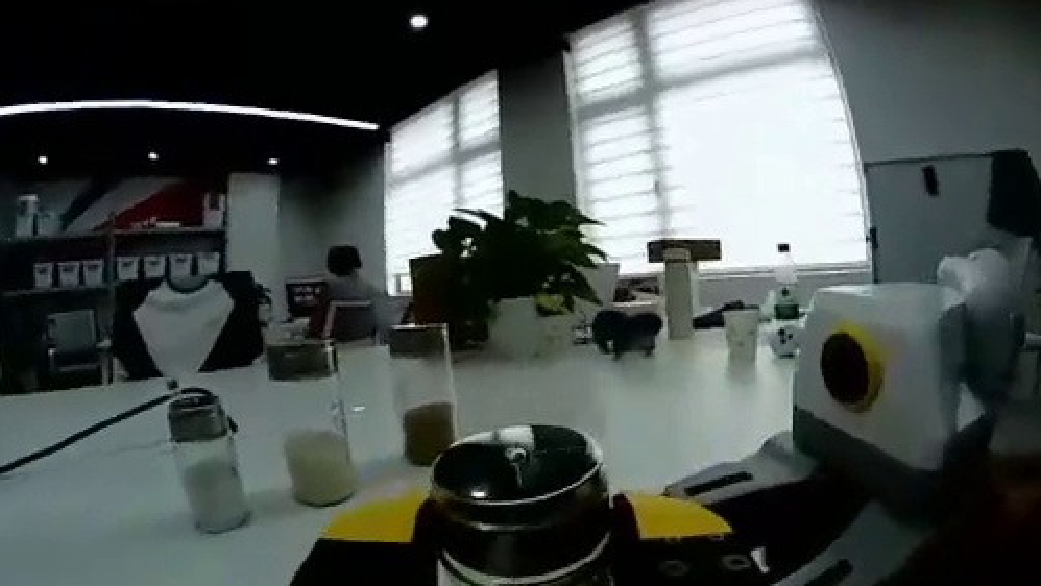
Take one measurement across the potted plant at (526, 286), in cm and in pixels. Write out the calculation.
Physical span ~ 35.0 cm
Edges: (507, 195), (539, 346)
Span in pixels = sqrt((539 - 507)**2 + (346 - 195)**2) = 154 px
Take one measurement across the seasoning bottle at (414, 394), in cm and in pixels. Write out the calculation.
Physical span ~ 5.1 cm
Edges: (394, 397), (452, 390)
Span in pixels = sqrt((452 - 394)**2 + (397 - 390)**2) = 58 px
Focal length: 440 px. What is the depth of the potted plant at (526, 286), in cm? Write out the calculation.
Distance from the camera = focal length * physical span / span in pixels = 440 * 35.0 / 154 = 100.0 cm
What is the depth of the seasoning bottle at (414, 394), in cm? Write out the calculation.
Distance from the camera = focal length * physical span / span in pixels = 440 * 5.1 / 58 = 38.7 cm
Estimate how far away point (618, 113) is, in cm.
253.0
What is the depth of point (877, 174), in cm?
137.8
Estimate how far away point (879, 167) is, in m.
1.368
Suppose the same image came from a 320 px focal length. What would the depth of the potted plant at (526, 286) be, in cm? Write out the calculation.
Distance from the camera = focal length * physical span / span in pixels = 320 * 35.0 / 154 = 72.7 cm
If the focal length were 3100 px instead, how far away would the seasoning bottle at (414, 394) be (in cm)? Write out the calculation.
Distance from the camera = focal length * physical span / span in pixels = 3100 * 5.1 / 58 = 272.6 cm
